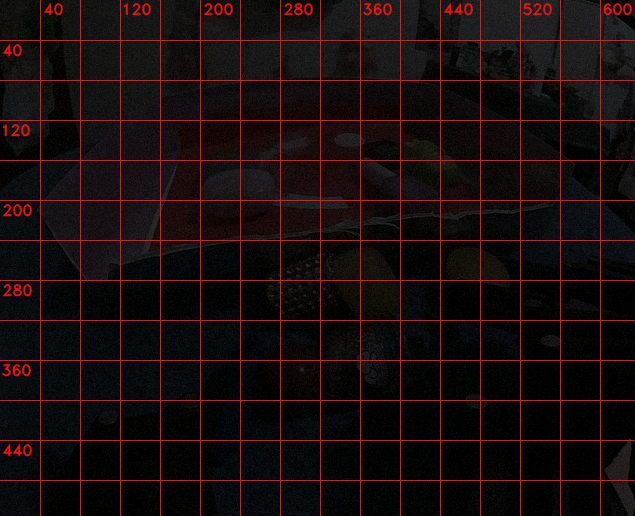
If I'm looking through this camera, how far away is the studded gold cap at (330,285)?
~12.4 cm
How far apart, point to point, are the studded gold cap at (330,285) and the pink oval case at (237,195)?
~9.5 cm
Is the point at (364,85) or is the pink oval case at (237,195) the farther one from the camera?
the point at (364,85)
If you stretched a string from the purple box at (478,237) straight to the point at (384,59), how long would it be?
~153.6 cm
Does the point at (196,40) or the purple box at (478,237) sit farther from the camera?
the point at (196,40)
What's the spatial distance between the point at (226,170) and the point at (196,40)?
~116.7 cm
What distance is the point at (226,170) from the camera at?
~21.2 cm
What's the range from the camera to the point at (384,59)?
~127.2 cm
